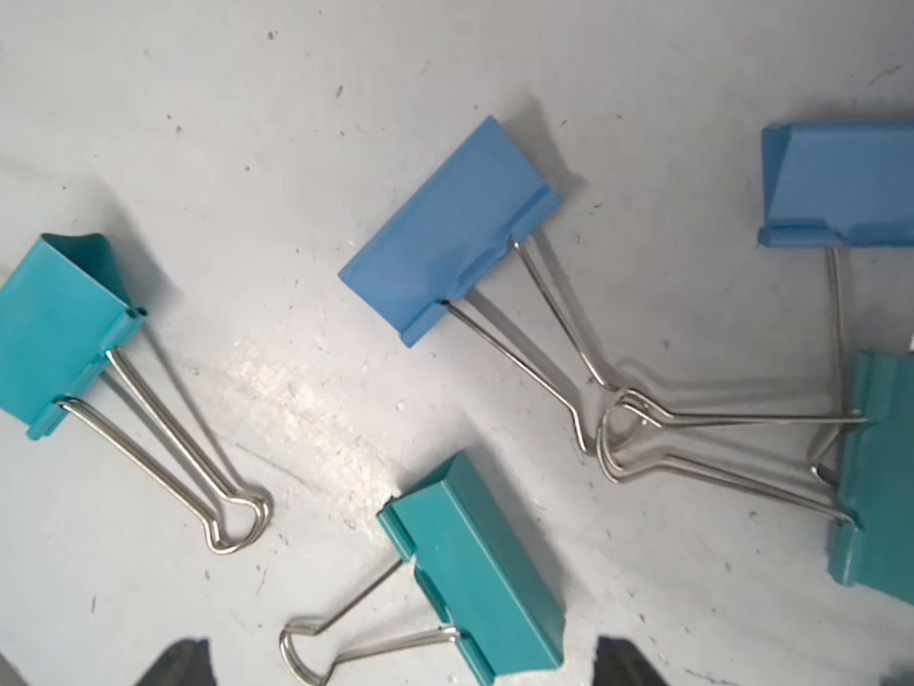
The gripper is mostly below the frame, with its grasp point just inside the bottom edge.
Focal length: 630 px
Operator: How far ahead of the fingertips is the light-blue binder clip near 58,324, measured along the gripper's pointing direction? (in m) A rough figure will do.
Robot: 0.09 m
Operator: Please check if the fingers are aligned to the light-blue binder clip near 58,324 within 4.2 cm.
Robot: No
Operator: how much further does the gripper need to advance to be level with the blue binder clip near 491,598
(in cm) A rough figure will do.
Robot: 5 cm
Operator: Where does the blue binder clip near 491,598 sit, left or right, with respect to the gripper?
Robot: Right
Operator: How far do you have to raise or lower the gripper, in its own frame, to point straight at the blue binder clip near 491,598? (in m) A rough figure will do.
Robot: Down 0.04 m
